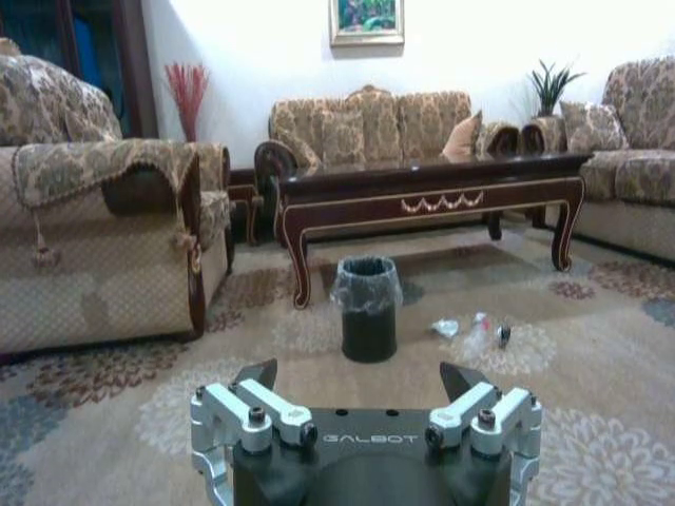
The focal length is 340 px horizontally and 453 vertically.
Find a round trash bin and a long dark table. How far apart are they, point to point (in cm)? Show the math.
Round trash bin: at (368, 308), depth ≈ 122.7 cm
Long dark table: at (432, 190), depth ≈ 174.6 cm
Offset across the image ≈ 53.7 cm
Depth offset = 174.6 - 122.7 = 51.9 cm
Distance = √(offset across the image² + depth offset²) = √(53.7² + 51.9²) = 74.7 cm
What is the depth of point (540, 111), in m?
3.68
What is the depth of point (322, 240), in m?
2.80
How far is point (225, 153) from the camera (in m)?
2.19
